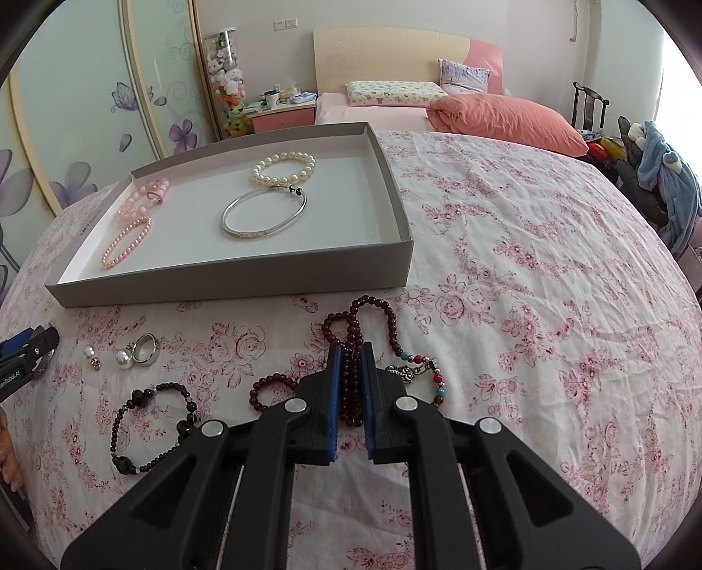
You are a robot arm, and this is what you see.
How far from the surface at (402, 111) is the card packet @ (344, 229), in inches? not visible
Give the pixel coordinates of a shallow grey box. (228, 281)
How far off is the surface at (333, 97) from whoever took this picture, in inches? 61.0
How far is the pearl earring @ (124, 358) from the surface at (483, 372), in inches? 8.1
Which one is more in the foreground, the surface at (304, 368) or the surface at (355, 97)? surface at (304, 368)
